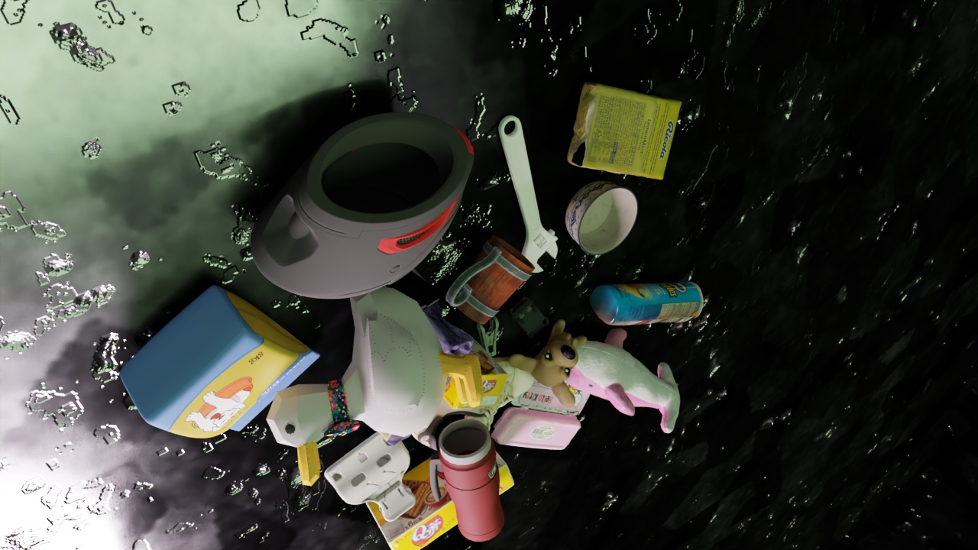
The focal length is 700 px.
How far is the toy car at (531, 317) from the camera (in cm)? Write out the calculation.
Opposite edges: (516, 303), (540, 330)
Actual size ≈ 5.9 cm
Apparent size = sqrt((540 - 516)^2 + (330 - 303)^2) = 36 px
Depth = focal length * actual size / apparent size = 700 * 5.9 / 36 = 114.7 cm
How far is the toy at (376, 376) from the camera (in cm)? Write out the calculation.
Opposite edges: (291, 446), (475, 357)
Actual size ≈ 26.3 cm
Apparent size = sqrt((475 - 291)^2 + (446 - 357)^2) = 204 px
Depth = focal length * actual size / apparent size = 700 * 26.3 / 204 = 90.2 cm
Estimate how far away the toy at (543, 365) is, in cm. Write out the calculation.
Opposite edges: (510, 355), (574, 405)
Actual size ≈ 13.6 cm
Apparent size = sqrt((574 - 510)^2 + (405 - 355)^2) = 81 px
Depth = focal length * actual size / apparent size = 700 * 13.6 / 81 = 117.5 cm
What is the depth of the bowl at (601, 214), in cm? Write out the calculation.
Opposite edges: (601, 181), (601, 255)
Actual size ≈ 11.5 cm
Apparent size = 255 - 181 = 74 px
Depth = focal length * actual size / apparent size = 700 * 11.5 / 74 = 108.8 cm
